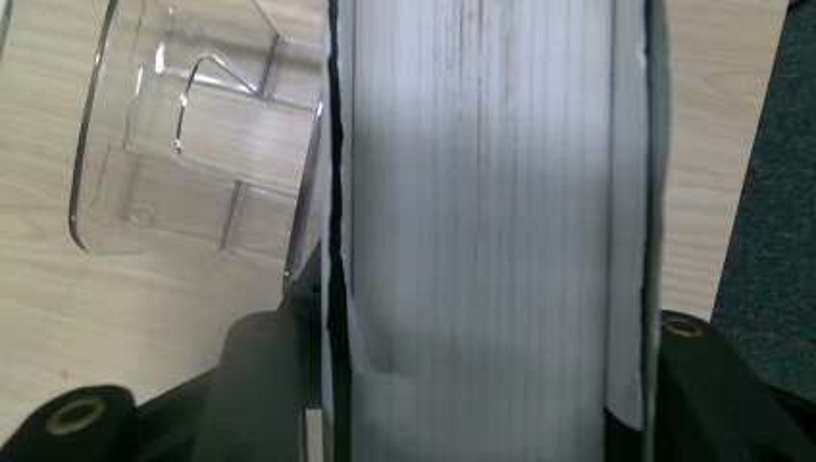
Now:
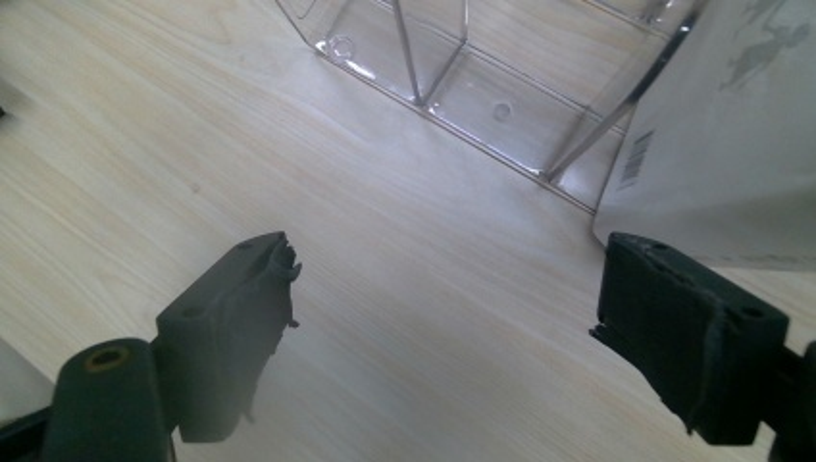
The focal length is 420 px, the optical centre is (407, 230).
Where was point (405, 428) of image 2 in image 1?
out of view
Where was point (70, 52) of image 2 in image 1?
out of view
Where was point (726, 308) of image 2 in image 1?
on the gripper
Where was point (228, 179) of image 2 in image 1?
[90, 356]
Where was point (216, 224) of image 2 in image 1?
hidden
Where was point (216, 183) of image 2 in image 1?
[81, 363]
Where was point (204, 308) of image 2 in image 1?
on the gripper
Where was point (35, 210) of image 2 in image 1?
out of view
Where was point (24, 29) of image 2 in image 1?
out of view
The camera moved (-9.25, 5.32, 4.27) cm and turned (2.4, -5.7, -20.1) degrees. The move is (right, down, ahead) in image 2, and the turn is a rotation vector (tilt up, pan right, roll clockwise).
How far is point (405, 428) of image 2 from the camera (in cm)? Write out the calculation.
Same point in image 1: out of view, so can't triangulate
Depth ≈ 22.5 cm
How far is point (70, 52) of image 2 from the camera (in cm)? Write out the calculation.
Same point in image 1: out of view, so can't triangulate
Depth ≈ 27.5 cm
